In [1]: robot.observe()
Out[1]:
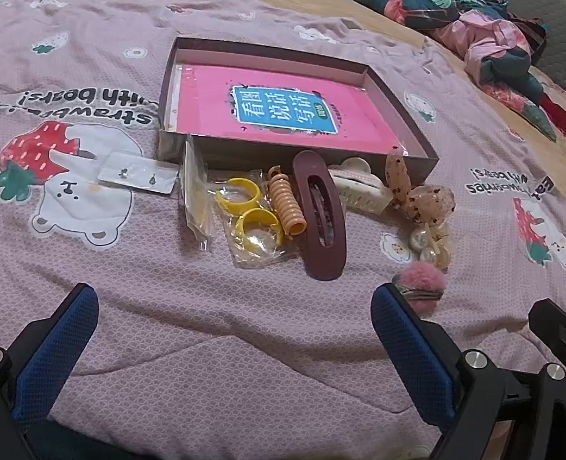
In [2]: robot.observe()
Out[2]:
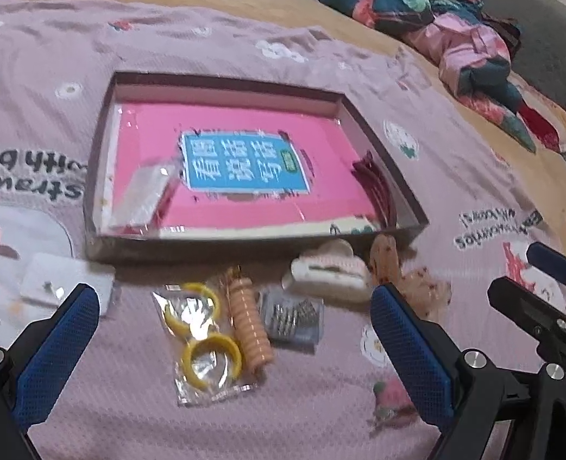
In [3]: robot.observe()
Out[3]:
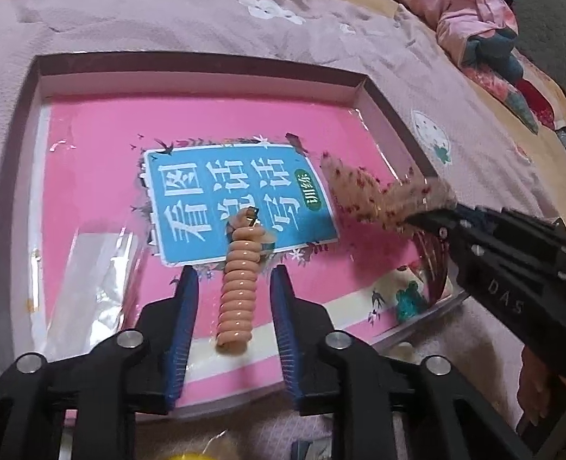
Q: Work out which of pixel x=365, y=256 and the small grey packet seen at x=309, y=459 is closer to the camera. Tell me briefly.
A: The small grey packet seen at x=309, y=459.
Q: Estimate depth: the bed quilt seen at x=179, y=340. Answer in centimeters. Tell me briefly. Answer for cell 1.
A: Looks like 19.3 cm.
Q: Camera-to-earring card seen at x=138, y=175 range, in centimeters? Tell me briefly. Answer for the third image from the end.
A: I'd estimate 25.5 cm.
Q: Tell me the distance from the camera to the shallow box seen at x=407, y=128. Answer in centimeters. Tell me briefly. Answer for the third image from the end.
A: It's 40.2 cm away.
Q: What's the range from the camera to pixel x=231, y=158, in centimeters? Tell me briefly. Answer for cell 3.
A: 22.4 cm.
